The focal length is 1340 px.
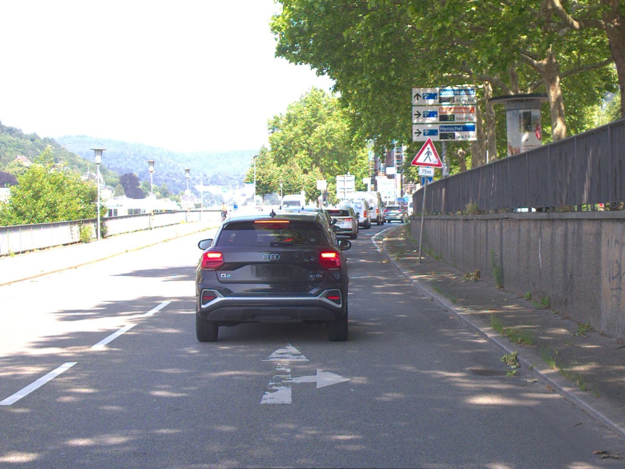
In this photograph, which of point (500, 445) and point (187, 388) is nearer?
point (500, 445)

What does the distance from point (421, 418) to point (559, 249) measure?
30.9 ft

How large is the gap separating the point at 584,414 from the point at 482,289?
527 inches

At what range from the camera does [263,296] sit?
48.8ft

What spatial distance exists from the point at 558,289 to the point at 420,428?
390 inches

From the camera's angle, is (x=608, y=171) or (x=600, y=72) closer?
(x=608, y=171)

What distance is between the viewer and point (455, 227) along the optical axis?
113 feet

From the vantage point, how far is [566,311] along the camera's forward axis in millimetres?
17857

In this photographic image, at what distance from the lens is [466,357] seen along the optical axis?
13889 mm

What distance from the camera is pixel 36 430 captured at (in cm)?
922

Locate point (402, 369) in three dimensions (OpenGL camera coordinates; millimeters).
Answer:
(857, -1283, -12812)

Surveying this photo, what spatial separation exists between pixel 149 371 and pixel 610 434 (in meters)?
5.04

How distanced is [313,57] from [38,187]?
2198cm

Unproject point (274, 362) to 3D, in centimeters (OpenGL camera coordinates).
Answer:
(-38, -127, -1334)

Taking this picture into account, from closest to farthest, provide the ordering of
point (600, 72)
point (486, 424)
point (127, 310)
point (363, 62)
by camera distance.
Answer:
point (486, 424), point (127, 310), point (363, 62), point (600, 72)

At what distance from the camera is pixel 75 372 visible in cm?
1255

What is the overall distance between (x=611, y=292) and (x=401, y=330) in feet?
9.44

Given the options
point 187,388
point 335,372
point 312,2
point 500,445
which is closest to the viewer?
point 500,445

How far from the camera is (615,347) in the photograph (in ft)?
45.5

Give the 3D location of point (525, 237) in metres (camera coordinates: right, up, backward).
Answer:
(3.50, -0.04, -21.98)

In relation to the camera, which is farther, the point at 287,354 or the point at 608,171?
the point at 608,171

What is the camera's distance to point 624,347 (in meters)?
13.8

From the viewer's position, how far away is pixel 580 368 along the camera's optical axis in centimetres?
1196
